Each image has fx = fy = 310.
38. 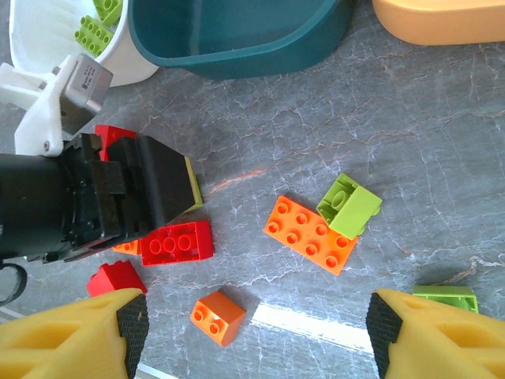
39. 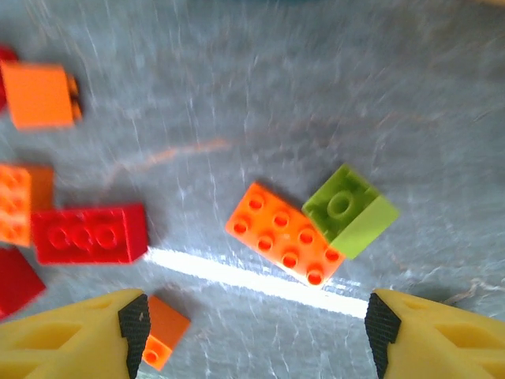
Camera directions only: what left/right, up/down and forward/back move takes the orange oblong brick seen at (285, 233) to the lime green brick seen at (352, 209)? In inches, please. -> 1.1 in to the right, 0.6 in up, 1.0 in back
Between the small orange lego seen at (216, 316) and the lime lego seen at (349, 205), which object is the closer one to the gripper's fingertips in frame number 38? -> The lime lego
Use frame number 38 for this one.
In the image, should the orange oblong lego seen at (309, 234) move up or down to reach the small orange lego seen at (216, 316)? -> Down
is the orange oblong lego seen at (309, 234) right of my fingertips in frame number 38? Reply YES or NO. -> YES
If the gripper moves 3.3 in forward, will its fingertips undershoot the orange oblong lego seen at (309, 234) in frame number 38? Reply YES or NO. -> YES
